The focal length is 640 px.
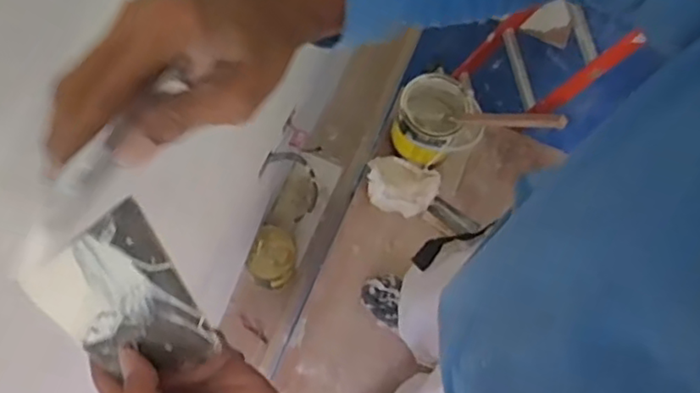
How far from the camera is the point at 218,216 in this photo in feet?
5.84

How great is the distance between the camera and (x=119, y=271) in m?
0.37

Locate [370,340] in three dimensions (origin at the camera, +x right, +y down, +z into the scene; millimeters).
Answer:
(52, 356, 1586)

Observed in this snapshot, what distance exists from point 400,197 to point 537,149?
434 millimetres

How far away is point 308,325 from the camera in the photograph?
158.3 cm

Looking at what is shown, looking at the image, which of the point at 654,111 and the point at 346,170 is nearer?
the point at 654,111

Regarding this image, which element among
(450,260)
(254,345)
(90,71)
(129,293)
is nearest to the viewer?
(90,71)

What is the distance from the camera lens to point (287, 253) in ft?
7.16

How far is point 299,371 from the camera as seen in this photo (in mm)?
1531

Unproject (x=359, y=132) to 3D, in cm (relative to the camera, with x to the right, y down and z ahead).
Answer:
(4.2, -27.3, 273.1)

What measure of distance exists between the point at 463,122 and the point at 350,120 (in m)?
1.22

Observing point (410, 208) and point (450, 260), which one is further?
point (410, 208)

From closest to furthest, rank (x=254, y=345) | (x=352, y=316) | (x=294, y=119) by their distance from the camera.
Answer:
(x=352, y=316), (x=294, y=119), (x=254, y=345)

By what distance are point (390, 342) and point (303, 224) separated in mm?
947

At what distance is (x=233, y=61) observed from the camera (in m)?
0.31

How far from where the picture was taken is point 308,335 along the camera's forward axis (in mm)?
1575

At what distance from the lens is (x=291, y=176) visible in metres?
2.52

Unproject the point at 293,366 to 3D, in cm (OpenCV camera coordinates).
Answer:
(-13.5, 40.8, 153.6)

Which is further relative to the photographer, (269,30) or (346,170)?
(346,170)

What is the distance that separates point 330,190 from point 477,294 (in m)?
2.03

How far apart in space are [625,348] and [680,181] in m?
0.08

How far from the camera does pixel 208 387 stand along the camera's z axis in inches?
16.34

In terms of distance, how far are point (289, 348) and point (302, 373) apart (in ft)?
0.22
